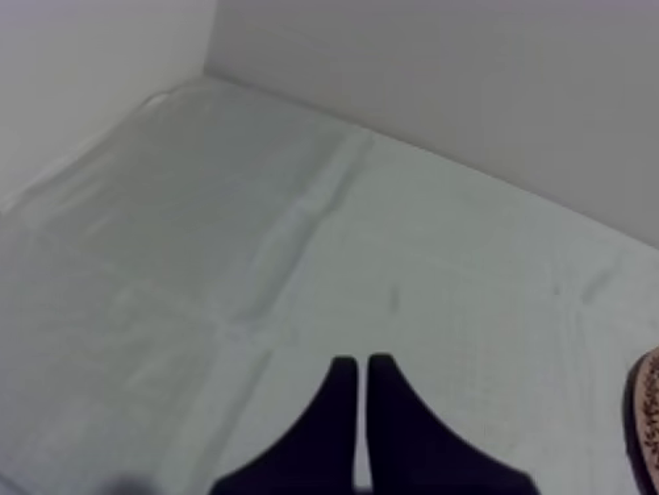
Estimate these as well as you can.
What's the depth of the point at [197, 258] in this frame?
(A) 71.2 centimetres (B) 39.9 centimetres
B
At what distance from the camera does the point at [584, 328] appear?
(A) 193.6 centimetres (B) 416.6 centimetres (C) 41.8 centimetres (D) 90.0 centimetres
C
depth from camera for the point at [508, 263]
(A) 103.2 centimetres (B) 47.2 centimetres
B
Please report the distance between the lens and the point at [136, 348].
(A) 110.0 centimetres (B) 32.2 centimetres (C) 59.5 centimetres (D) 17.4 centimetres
B
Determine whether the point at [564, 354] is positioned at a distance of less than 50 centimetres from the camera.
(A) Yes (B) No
A
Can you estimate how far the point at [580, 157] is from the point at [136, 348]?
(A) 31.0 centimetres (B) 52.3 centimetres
B
